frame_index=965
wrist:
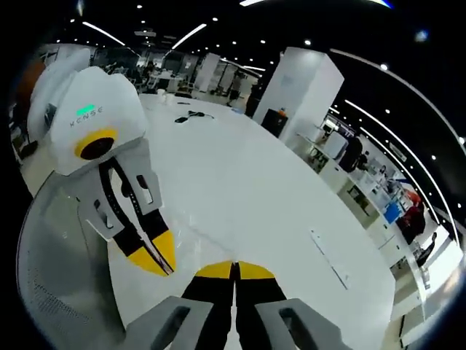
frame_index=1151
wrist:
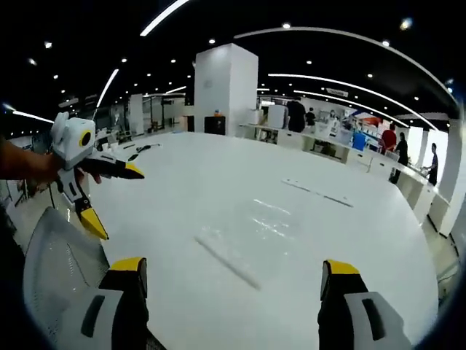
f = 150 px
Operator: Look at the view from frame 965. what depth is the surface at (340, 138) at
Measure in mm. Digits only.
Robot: 1821
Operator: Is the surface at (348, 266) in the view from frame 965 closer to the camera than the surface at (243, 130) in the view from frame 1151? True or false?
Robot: true
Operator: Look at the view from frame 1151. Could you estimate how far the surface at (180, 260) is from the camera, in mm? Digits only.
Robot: 250
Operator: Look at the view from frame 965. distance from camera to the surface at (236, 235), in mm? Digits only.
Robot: 373
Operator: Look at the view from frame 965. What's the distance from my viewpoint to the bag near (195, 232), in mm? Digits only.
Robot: 335
